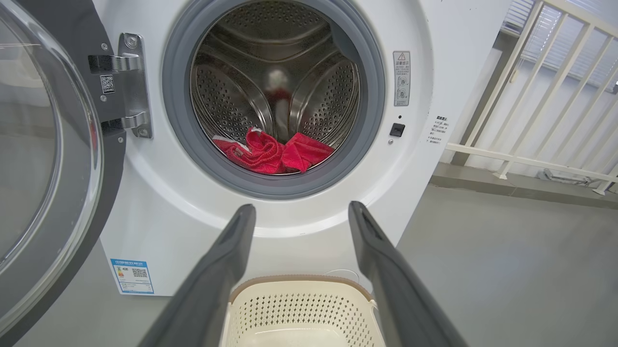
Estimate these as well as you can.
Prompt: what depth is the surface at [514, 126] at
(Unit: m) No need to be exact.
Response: 1.18

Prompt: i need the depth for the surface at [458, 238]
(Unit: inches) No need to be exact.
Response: 35

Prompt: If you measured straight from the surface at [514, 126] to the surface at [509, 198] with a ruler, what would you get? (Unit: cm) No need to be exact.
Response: 41

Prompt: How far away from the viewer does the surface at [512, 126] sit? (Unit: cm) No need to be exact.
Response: 119

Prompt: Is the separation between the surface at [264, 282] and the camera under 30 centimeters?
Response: No.

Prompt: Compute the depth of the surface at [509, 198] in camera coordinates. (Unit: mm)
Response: 1302

